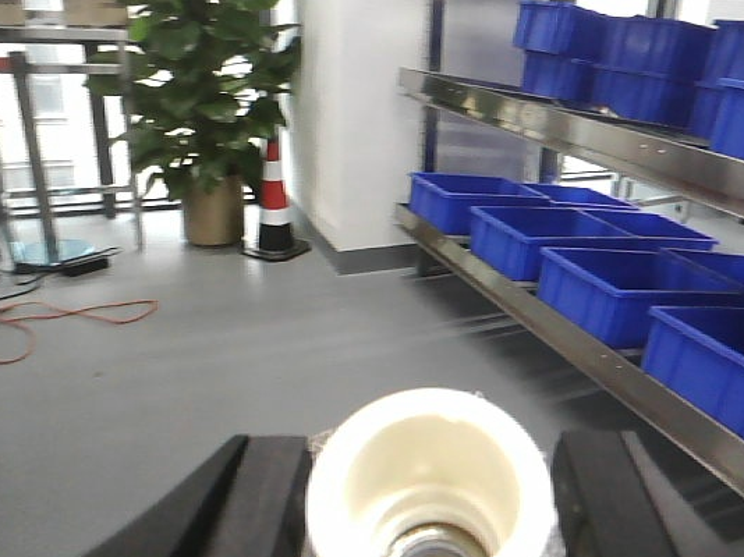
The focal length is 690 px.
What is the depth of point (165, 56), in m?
2.68
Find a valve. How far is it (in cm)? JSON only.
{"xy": [411, 428], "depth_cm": 11.7}
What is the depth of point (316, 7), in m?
2.78
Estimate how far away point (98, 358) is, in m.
2.20
